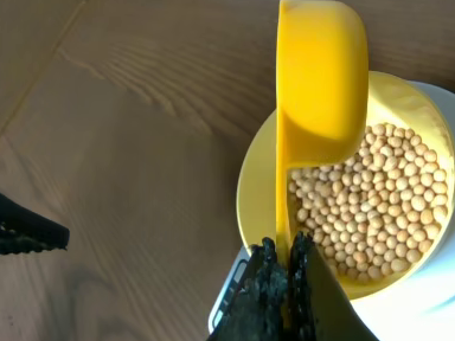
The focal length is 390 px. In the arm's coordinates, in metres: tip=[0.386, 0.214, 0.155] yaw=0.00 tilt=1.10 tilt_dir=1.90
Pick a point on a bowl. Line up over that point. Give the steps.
Bowl: pixel (401, 105)
Going straight down, the gripper lands at: (423, 333)
Error right in the picture ≈ 0.022 m, after correcting for the viewing angle (in raw pixels, the point is left of the landing spot)
Error up in the picture ≈ 0.099 m
Picture right, in the arm's axes = (cos(yaw), sin(yaw)) = (cos(0.00), sin(0.00)) = (1.000, 0.000)
Picture up, in the arm's axes = (-sin(yaw), cos(yaw)) = (0.000, 1.000)
Move = error right × picture right + error up × picture up = 0.022 × (1.000, 0.000) + 0.099 × (0.000, 1.000) = (0.022, 0.099) m
New position = tip + move = (0.386, 0.214) + (0.022, 0.099) = (0.408, 0.313) m
Distance to move = √(0.022² + 0.099²) = 0.101 m
Lined up already (within 0.02 m)? 0.101 ≥ 0.02, so no
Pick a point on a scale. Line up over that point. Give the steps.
Scale: pixel (440, 302)
Going straight down, the gripper lands at: (423, 333)
Error right in the picture ≈ 0.013 m
Error up in the picture ≈ 0.012 m
Picture right, in the arm's axes = (cos(yaw), sin(yaw)) = (cos(0.00), sin(0.00)) = (1.000, 0.000)
Picture up, in the arm's axes = (-sin(yaw), cos(yaw)) = (0.000, 1.000)
Move = error right × picture right + error up × picture up = 0.013 × (1.000, 0.000) + 0.012 × (0.000, 1.000) = (0.013, 0.012) m
New position = tip + move = (0.386, 0.214) + (0.013, 0.012) = (0.399, 0.226) m
Distance to move = √(0.013² + 0.012²) = 0.018 m
Lined up already (within 0.02 m)? 0.018 < 0.02, so yes
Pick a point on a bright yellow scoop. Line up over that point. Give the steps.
Bright yellow scoop: pixel (321, 47)
Going straight down, the gripper lands at: (423, 333)
Error right in the picture ≈ 0.021 m, after correcting for the viewing angle (in raw pixels, the point is left of the landing spot)
Error up in the picture ≈ 0.062 m
Picture right, in the arm's axes = (cos(yaw), sin(yaw)) = (cos(0.00), sin(0.00)) = (1.000, 0.000)
Picture up, in the arm's axes = (-sin(yaw), cos(yaw)) = (0.000, 1.000)
Move = error right × picture right + error up × picture up = 0.021 × (1.000, 0.000) + 0.062 × (0.000, 1.000) = (0.021, 0.062) m
New position = tip + move = (0.386, 0.214) + (0.021, 0.062) = (0.407, 0.276) m
Distance to move = √(0.021² + 0.062²) = 0.065 m
Lined up already (within 0.02 m)? 0.065 ≥ 0.02, so no
